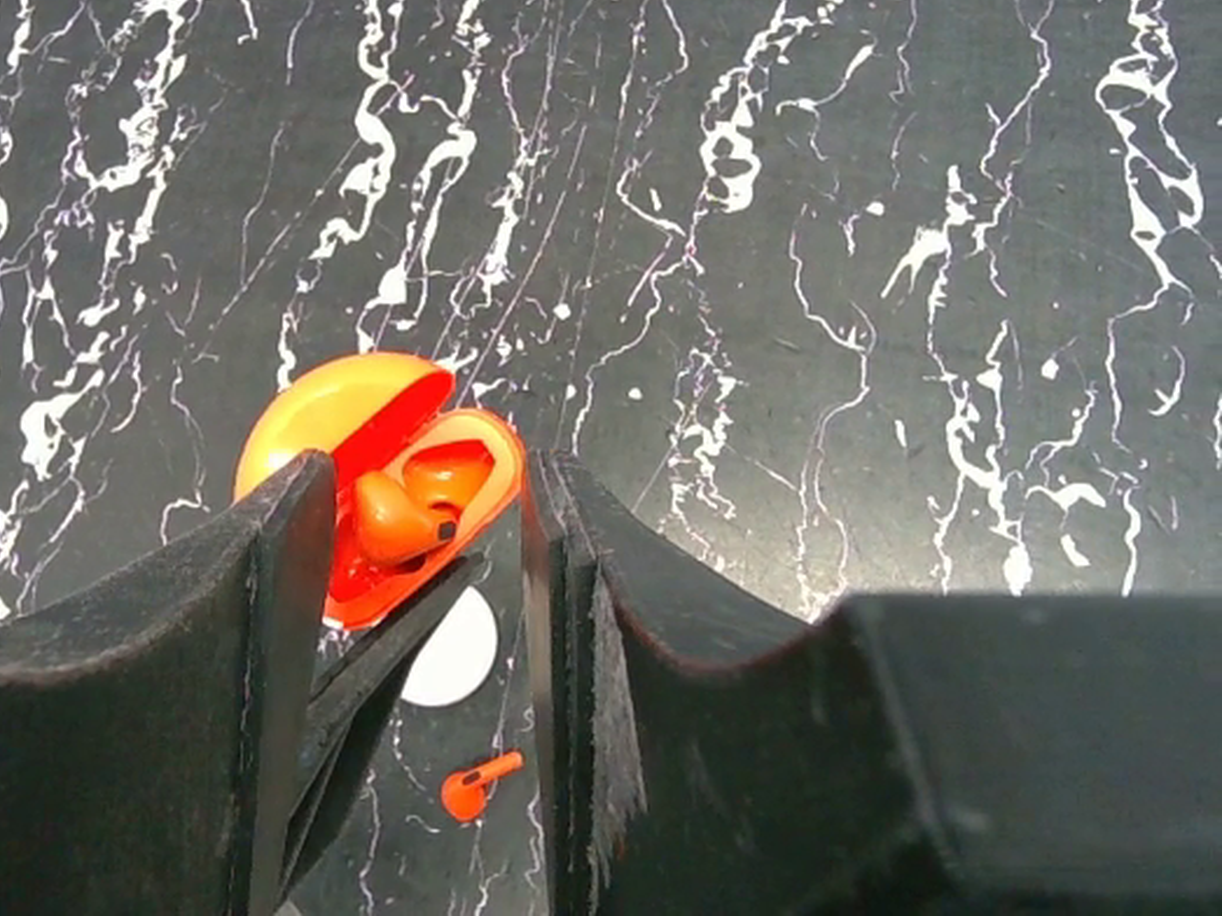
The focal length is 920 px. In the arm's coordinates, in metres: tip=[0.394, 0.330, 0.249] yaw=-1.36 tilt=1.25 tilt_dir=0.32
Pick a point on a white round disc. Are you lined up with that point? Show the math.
White round disc: pixel (456, 660)
Spot straight below the gripper: (458, 490)
Error right in the image ~ -0.062 m
Error up in the image ~ -0.021 m
Image right, in the arm's axes = (cos(yaw), sin(yaw)) = (cos(-1.36), sin(-1.36)) = (0.209, -0.978)
Image up, in the arm's axes = (-sin(yaw), cos(yaw)) = (0.978, 0.209)
Move = error right * image right + error up * image up = -0.062 * (0.209, -0.978) + (-0.021) * (0.978, 0.209) = (-0.033, 0.056) m
Target = tip + move = (0.394, 0.330) + (-0.033, 0.056) = (0.361, 0.386) m
Length of the move = sqrt((-0.033)**2 + 0.056**2) = 0.065 m
Lined up (within 0.02 m)? 0.065 >= 0.02, so no
